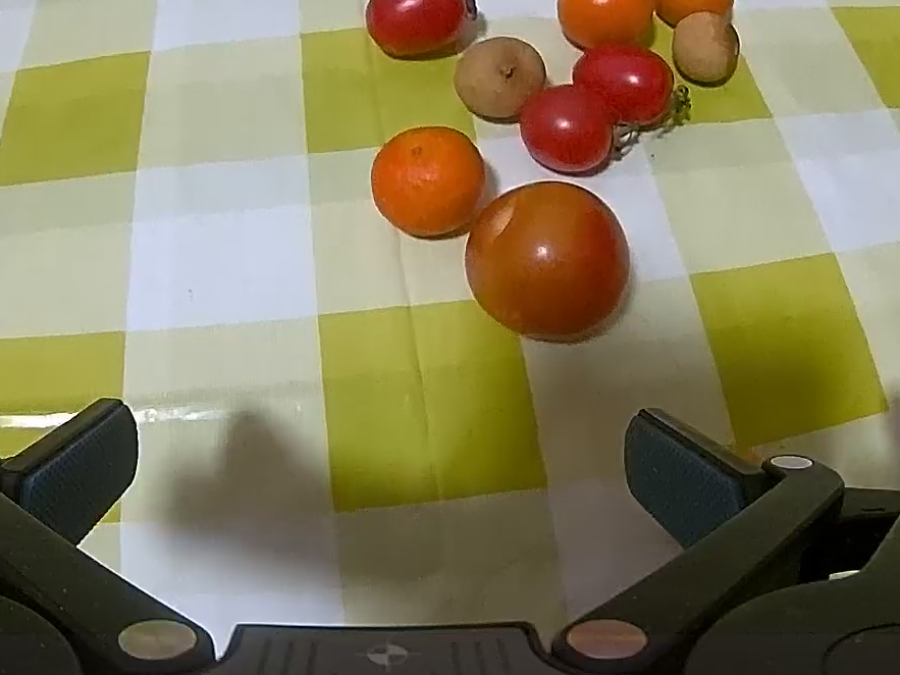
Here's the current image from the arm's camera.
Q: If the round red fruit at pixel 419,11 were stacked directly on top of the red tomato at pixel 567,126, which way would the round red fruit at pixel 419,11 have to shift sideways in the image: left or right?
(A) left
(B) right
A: (B)
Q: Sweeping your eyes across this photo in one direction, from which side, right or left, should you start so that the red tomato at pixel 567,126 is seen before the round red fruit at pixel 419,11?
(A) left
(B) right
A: (B)
